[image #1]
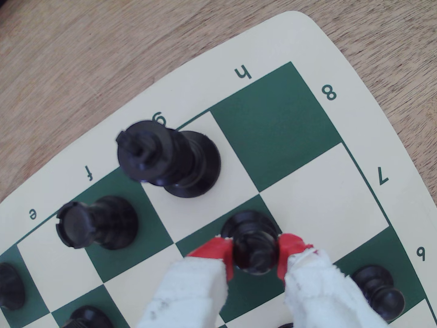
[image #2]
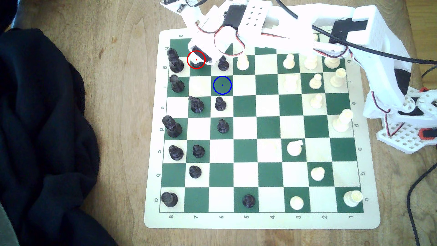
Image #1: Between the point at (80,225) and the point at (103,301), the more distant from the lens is the point at (103,301).
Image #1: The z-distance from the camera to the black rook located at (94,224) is 4.4 in.
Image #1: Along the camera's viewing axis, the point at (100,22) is 6.2 in out.
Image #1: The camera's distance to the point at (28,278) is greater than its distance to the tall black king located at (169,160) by 2.2 in.
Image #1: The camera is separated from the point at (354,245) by 5.2 in.
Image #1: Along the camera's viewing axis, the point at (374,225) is 5.2 in out.
